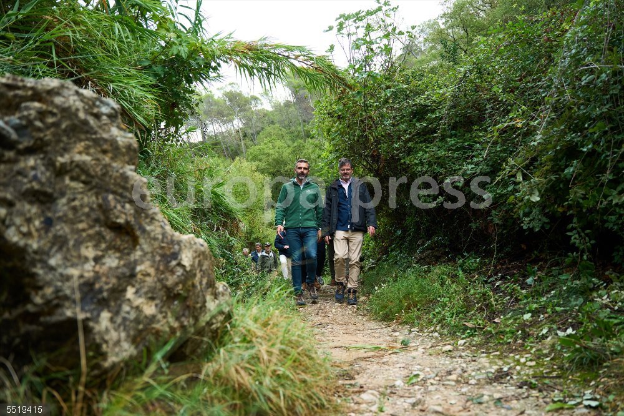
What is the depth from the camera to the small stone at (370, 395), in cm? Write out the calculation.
Opposite edges: (359, 396), (379, 396)
Physical size across the line of sight ≈ 13.3 cm
Size in the image = 379 − 359 = 20 px
Focal length ≈ 440 px
Distance = focal length × physical size / size in the image = 440 × 13.3 / 20 = 292.6 cm
